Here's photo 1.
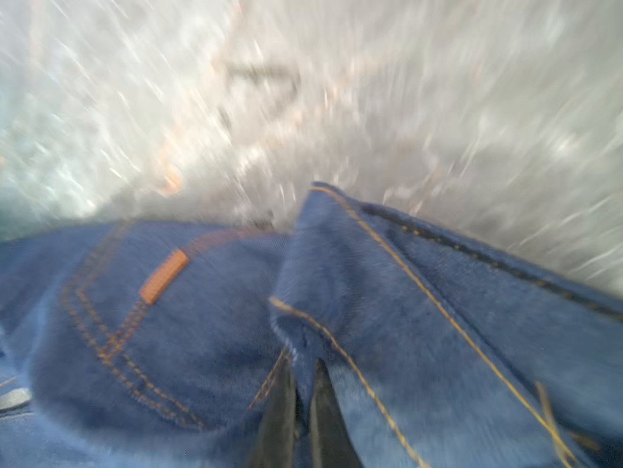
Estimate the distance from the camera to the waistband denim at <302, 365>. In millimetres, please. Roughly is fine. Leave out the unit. 96
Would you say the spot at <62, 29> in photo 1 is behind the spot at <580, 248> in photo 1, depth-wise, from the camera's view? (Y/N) Y
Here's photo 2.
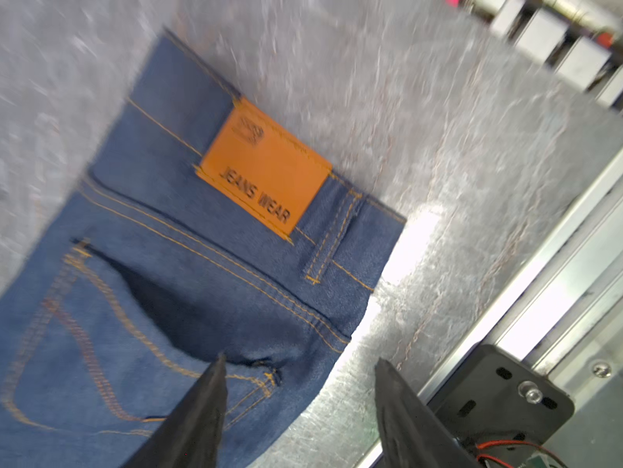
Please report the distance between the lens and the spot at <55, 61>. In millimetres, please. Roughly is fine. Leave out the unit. 175
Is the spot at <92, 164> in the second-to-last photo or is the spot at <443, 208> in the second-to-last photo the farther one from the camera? spot at <92, 164> in the second-to-last photo
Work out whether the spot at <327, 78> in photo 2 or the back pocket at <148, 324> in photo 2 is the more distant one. back pocket at <148, 324> in photo 2
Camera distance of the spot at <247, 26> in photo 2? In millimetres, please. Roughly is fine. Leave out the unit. 162
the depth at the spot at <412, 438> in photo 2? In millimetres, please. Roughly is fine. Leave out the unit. 70
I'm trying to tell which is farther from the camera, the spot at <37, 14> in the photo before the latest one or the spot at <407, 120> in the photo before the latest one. spot at <37, 14> in the photo before the latest one
